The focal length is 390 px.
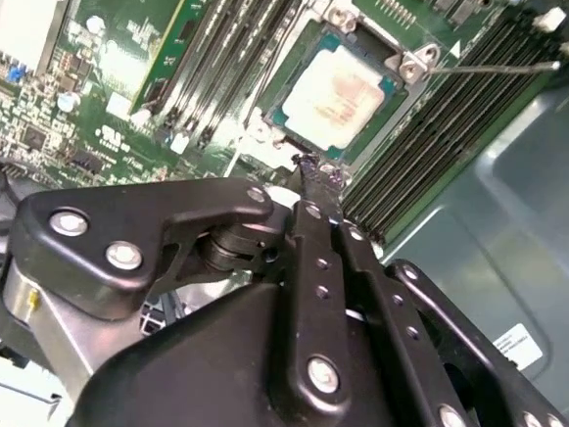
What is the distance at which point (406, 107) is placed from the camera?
211 mm

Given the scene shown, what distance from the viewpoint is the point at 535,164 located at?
0.19m

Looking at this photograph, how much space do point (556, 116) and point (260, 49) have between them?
6.09 inches

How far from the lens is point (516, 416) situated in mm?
81

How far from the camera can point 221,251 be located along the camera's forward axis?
0.11m

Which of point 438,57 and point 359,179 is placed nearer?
point 438,57

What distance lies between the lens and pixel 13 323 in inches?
3.00

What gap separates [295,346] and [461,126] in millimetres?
192

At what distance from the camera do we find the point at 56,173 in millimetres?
235

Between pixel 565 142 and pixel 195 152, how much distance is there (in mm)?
191

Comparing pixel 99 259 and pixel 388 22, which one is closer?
pixel 99 259

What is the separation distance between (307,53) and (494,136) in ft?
0.38

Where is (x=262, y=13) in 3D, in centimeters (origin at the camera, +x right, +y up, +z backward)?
(-1.0, 9.7, -18.8)

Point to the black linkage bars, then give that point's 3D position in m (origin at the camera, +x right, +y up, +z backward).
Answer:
[408,314], at (0.029, -0.024, -0.092)

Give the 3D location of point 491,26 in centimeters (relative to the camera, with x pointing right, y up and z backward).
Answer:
(10.2, 9.3, -19.2)

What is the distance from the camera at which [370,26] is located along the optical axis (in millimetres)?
189

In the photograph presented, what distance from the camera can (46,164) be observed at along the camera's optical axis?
232 mm

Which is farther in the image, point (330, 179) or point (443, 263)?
point (443, 263)
